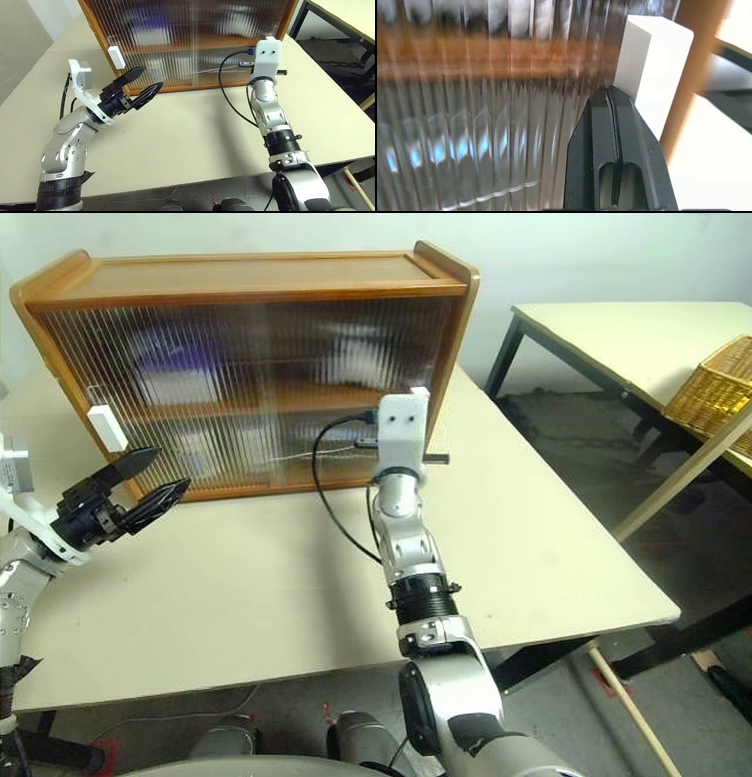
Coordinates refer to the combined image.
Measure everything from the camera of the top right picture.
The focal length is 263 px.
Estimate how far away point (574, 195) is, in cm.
7.1
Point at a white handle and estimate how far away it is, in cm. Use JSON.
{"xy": [652, 71], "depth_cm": 9.5}
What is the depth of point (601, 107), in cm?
8.7
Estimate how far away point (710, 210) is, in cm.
7.0
